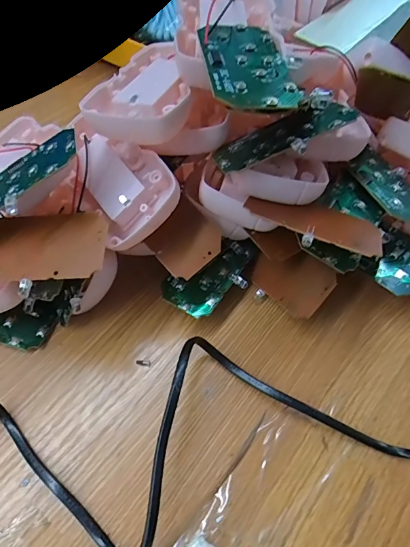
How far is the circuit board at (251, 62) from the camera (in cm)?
17.6
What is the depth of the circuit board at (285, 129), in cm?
19.9
